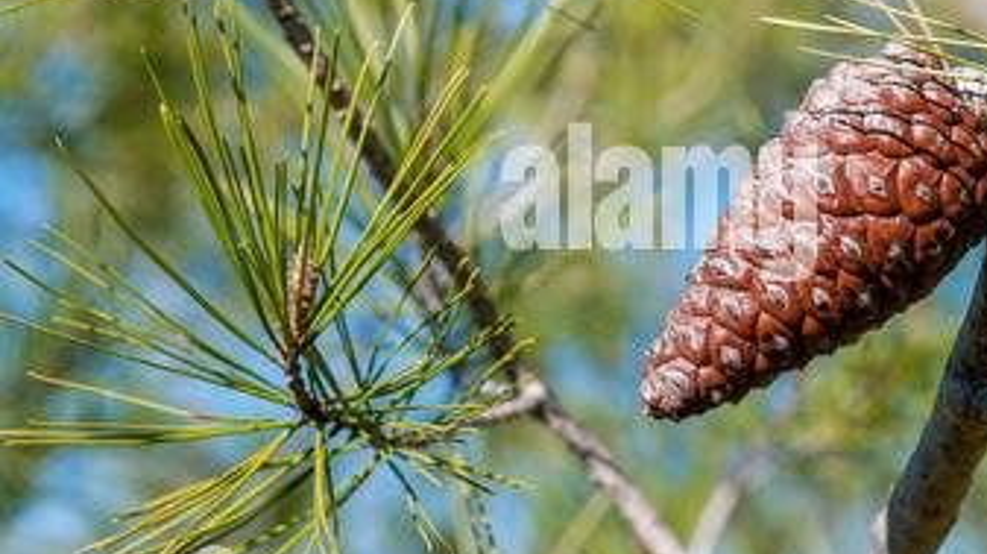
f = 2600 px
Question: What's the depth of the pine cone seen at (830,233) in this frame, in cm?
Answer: About 48.4 centimeters.

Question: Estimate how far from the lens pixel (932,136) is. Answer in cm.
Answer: About 48.5 centimeters.

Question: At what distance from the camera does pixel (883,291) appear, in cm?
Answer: About 48.5 centimeters.

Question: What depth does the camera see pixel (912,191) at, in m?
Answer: About 0.481 meters.

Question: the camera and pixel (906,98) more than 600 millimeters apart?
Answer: No.

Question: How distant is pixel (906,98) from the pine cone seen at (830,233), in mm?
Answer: About 31 millimeters.

